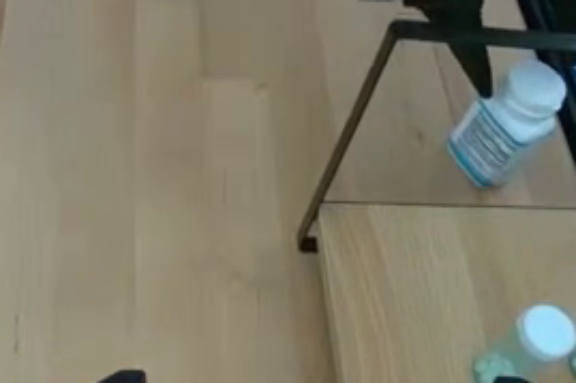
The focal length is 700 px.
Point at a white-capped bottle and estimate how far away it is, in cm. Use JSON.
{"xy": [542, 336], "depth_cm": 32.2}
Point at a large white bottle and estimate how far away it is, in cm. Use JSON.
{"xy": [504, 127], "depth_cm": 45.4}
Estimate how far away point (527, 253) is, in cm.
42.1
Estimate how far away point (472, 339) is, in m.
0.39
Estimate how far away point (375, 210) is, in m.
0.41
